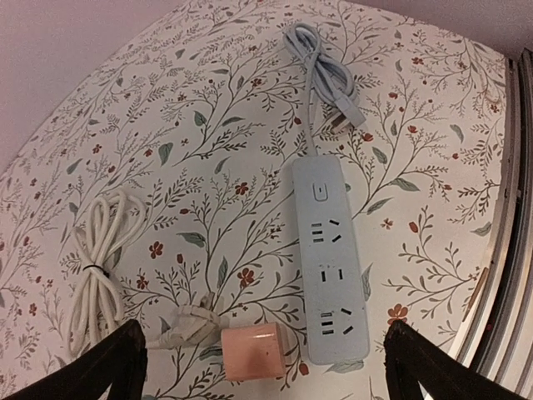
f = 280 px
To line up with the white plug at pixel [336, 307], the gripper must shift right.
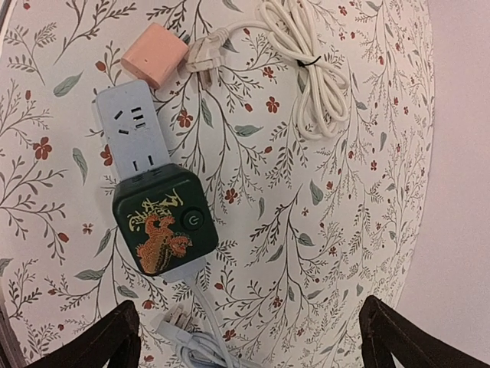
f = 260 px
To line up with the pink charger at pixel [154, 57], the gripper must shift left.
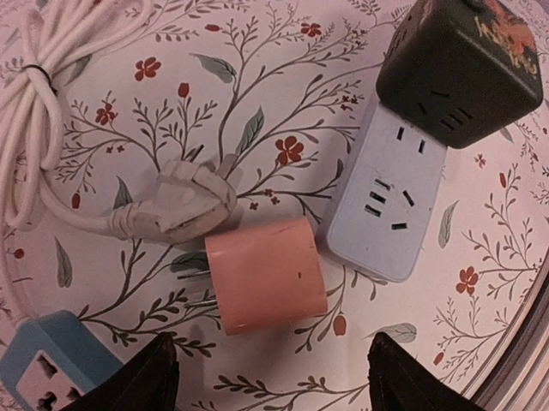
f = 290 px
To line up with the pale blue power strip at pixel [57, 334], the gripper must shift left.
